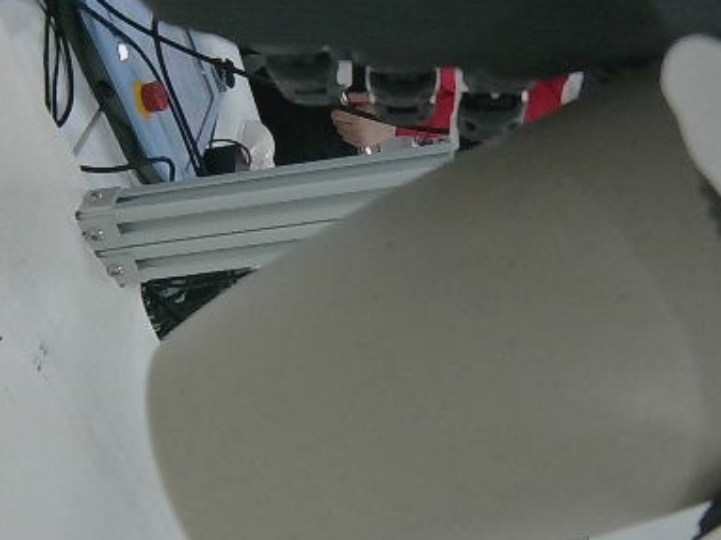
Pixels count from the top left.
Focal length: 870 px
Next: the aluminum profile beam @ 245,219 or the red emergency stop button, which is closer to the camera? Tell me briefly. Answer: The aluminum profile beam is nearer the lens.
